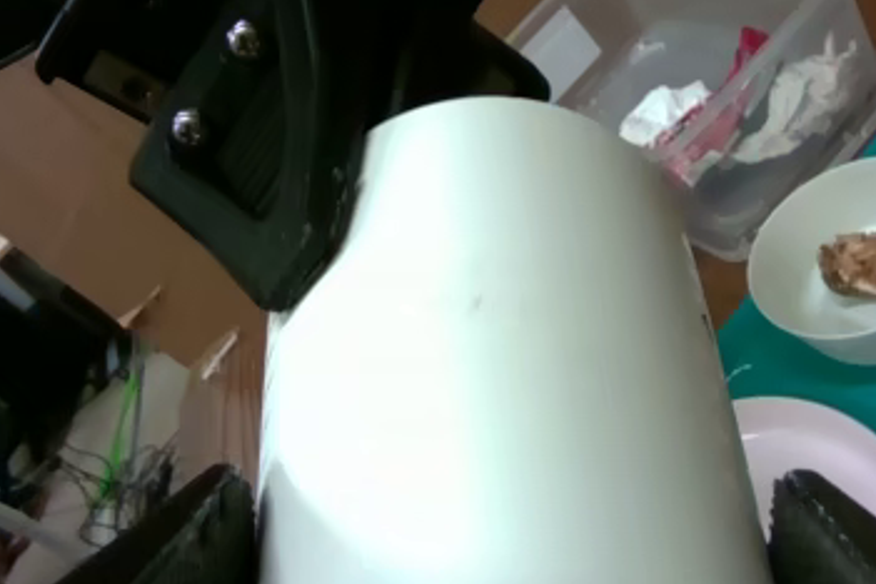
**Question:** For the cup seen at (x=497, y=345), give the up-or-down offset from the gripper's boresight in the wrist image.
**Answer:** up 2.0 centimetres

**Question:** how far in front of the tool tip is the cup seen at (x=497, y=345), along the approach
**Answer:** approx. 0.6 centimetres

